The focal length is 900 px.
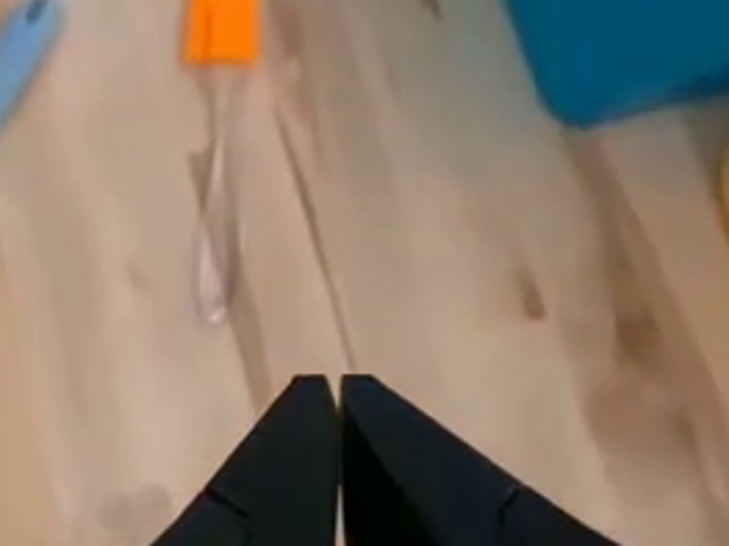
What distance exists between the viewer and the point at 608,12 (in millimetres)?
427

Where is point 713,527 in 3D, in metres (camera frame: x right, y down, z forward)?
(0.141, 0.104, 0.385)

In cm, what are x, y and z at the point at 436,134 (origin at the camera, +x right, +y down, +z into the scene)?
(3.1, -6.2, 40.8)

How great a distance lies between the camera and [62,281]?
1.231 ft

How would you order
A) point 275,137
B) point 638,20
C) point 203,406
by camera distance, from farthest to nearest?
point 638,20
point 275,137
point 203,406

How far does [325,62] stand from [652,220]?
160 millimetres

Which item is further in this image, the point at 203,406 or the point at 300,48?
the point at 300,48

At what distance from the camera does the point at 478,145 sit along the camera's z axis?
409mm

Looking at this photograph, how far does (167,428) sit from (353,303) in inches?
3.71

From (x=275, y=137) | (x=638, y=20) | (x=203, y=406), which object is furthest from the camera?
(x=638, y=20)

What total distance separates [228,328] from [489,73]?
0.165 m

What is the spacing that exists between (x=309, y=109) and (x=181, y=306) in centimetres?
10.5

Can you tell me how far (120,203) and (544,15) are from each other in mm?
194

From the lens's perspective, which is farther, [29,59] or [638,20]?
[638,20]

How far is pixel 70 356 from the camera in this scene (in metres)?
0.369

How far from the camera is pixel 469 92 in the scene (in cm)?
41.3

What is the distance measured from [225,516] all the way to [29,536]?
32.2 centimetres

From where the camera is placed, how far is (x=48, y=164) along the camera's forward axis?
0.385 meters

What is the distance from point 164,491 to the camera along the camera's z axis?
363mm

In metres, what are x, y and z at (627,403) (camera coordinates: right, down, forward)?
(0.109, 0.055, 0.392)

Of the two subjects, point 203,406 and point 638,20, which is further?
point 638,20

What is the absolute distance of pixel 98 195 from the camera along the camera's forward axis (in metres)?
0.385

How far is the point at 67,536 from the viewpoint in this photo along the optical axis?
0.355 metres
